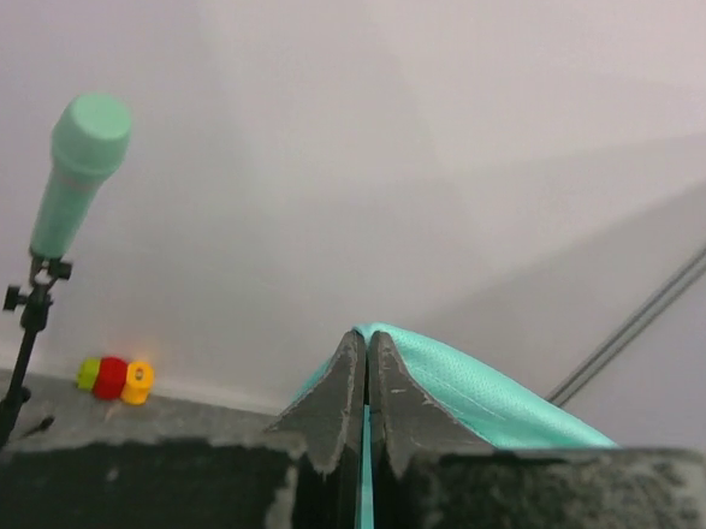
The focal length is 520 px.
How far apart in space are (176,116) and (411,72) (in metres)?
0.292

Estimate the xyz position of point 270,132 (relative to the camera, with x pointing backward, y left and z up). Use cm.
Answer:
(-66.3, 10.4, 16.6)

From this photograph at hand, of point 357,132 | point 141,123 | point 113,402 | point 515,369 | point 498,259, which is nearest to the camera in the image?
point 141,123

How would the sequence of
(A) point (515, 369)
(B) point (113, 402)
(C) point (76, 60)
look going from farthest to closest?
(A) point (515, 369) → (B) point (113, 402) → (C) point (76, 60)

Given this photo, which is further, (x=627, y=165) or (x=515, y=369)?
(x=515, y=369)

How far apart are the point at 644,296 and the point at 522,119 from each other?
1.624 feet

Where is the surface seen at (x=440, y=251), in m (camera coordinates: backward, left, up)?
(-0.827, -0.140, 0.020)

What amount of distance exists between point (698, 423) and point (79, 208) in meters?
0.981

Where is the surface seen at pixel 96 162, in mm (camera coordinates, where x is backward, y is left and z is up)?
(-364, 176, 70)

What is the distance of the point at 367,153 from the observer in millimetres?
705

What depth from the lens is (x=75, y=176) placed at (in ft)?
1.230

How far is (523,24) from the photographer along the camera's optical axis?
0.642 metres

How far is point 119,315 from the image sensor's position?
0.775m

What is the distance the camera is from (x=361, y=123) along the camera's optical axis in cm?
67.8

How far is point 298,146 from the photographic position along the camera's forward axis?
68.1 cm

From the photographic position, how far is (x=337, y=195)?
0.733m

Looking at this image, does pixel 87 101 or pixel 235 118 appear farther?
pixel 235 118

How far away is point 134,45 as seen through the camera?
1.894 ft

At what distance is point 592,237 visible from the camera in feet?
2.863

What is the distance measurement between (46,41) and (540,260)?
75.5 centimetres

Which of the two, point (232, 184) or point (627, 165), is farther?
point (627, 165)

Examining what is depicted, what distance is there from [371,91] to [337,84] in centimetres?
4.4

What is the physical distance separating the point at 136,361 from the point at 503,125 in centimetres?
65.8
